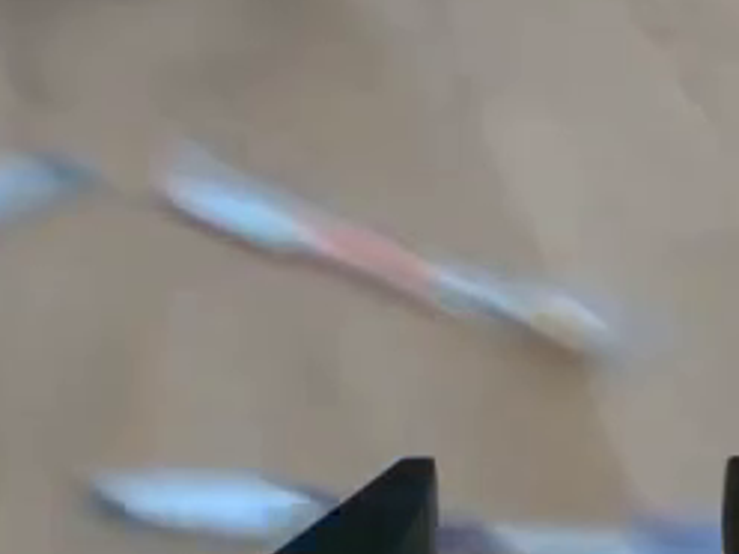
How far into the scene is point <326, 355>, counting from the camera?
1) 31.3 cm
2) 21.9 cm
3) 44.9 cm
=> 1
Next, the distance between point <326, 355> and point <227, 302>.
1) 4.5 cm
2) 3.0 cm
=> 1
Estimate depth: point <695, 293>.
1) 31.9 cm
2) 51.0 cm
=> 1
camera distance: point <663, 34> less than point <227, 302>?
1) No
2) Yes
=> 1
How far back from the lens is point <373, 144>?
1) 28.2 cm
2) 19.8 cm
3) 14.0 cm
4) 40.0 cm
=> 4
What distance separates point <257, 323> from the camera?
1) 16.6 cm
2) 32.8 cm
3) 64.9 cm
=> 2
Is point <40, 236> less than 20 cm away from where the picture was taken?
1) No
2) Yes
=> 1
